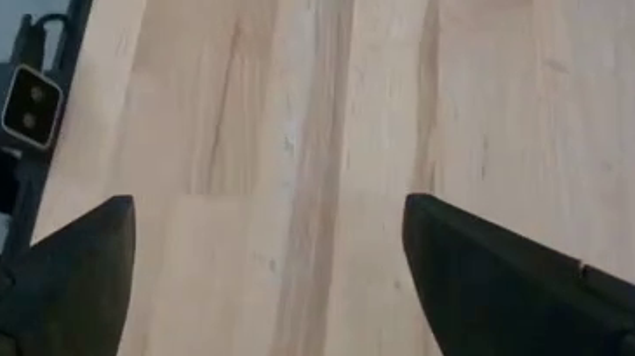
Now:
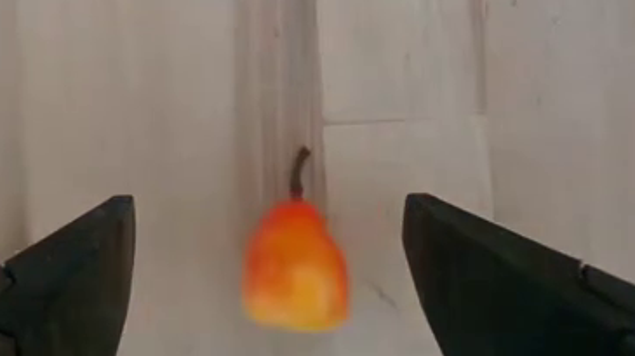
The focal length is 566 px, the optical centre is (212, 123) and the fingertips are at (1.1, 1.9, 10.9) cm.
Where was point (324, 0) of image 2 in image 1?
[335, 289]
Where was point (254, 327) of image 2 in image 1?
out of view
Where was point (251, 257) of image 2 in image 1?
out of view
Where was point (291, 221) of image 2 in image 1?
out of view
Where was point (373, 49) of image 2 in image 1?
[360, 326]
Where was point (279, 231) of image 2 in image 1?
out of view
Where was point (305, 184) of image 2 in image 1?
out of view
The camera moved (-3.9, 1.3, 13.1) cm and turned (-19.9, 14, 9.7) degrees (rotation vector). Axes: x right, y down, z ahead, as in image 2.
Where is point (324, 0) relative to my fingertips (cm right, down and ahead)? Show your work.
Same point in image 1: (335, 289)
Lens distortion: small
Without the rotation = (335, 289) rotated by (19.9, -14, -9.7) degrees = (201, 76)
Disparity in x = 201 - 324 = -123 px
Pixels from centre = 201 - 212 = -11 px
Depth = (focal length * move right - pixels from centre * move ahead) / disparity = (566 * (-3.9) - (-11) * 13.1) / (-123) = (-2207.4 - (-144.1)) / (-123) = -2063.3 / (-123) = 16.8 cm
Right of the camera = (x - centre x) * depth / focal length = (324 - 212) * 16.8 / 566 = 3.3 cm
Down from the camera = (y - centre y) * depth / focal length = (0 - 123) * 16.8 / 566 = -3.7 cm
Offset = (right, down, depth) - fingertips = (3.3, -3.7, 16.8) - (1.1, 1.9, 10.9) = (2.2, -5.6, 5.9) cm
Would closing now pinch that exact spot? no
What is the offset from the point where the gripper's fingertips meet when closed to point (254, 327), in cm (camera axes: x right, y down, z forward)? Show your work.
Same point in image 1: out of view, so can't triangulate
Depth by eye ≈ 16.9 cm
Right of the camera = (x - centre x) * depth / focal length = (254 - 212) * 16.9 / 566 = 1.3 cm
Down from the camera = (y - centre y) * depth / focal length = (327 - 123) * 16.9 / 566 = 6.1 cm
Offset = (right, down, depth) - fingertips = (1.3, 6.1, 16.9) - (1.1, 1.9, 10.9) = (0.2, 4.2, 6.0) cm
Would closing now pinch that exact spot? no
